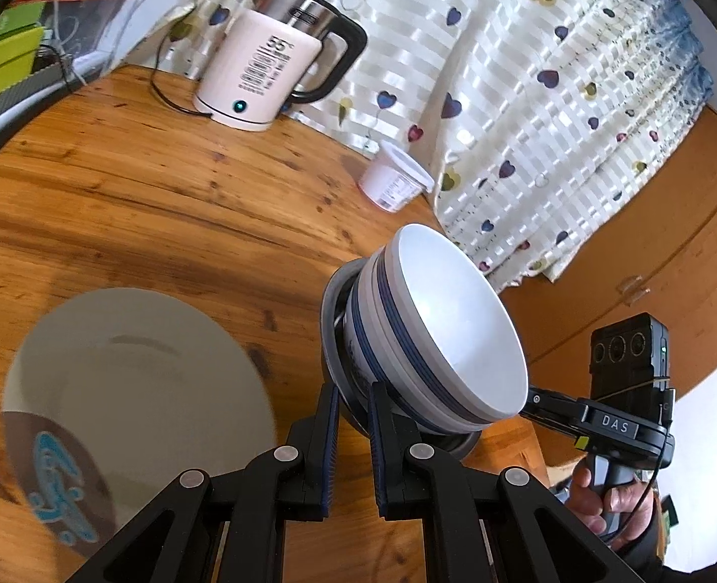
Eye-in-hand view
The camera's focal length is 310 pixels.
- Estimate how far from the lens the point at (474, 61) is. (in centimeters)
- 49.9 cm.
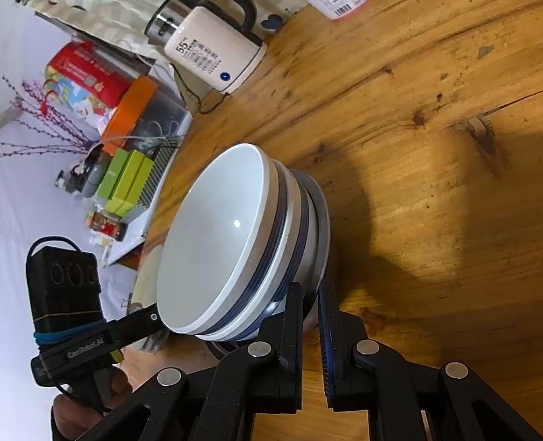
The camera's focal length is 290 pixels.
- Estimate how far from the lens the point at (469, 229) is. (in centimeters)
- 11.5 cm.
